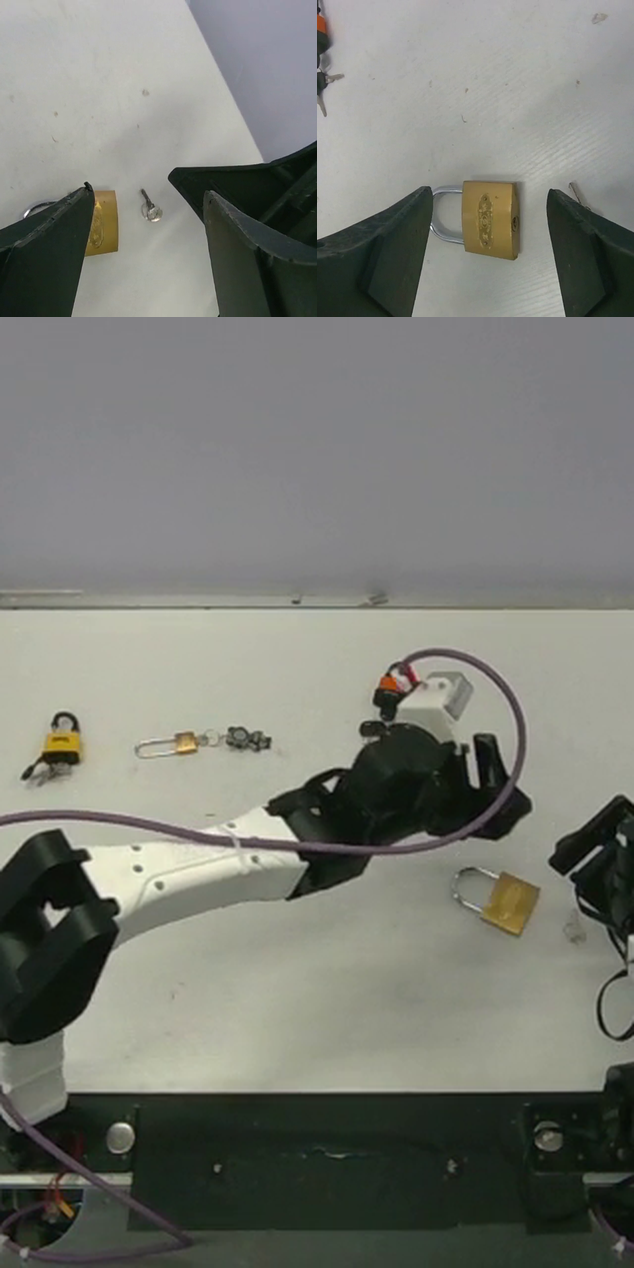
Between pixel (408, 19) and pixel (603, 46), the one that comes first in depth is pixel (603, 46).
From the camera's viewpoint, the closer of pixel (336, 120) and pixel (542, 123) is pixel (542, 123).
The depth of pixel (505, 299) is 26 cm.
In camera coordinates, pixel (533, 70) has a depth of 25 cm.
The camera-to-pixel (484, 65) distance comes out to 27 cm.
